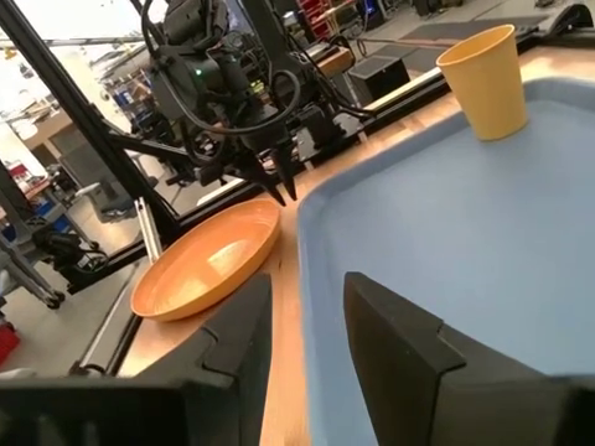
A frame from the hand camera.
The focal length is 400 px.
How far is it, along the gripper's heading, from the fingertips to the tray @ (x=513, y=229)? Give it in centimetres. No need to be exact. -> 22cm
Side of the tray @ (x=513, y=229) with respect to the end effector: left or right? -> right
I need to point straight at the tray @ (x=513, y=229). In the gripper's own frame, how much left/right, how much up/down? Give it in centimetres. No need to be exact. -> right by 19cm / down by 7cm
